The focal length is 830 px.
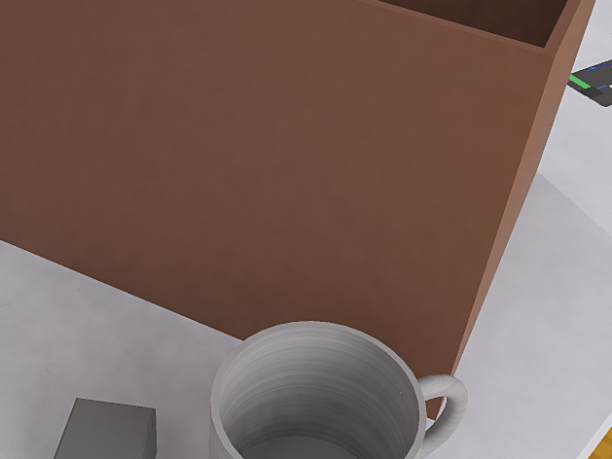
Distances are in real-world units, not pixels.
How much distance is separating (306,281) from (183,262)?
0.075m

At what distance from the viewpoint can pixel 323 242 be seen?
40.5 centimetres

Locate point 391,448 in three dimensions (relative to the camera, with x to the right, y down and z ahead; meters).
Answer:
(0.040, 0.101, 0.385)

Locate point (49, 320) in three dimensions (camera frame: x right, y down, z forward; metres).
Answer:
(-0.146, 0.052, 0.474)

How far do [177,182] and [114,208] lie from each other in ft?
0.173

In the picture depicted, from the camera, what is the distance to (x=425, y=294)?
0.397 meters

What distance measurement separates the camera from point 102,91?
409 millimetres

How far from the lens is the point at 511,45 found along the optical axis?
0.308m

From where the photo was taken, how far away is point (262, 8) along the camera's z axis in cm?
34.3

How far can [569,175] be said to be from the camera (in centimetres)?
63.2

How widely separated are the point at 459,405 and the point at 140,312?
19.8 centimetres

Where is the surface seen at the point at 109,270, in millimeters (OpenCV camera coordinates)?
(-116, 24, 490)

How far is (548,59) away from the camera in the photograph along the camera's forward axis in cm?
30.5

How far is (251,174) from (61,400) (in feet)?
0.514

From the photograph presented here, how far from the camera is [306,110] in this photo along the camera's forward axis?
1.193 feet

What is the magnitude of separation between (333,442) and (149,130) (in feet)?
0.598

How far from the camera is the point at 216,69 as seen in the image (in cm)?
37.1
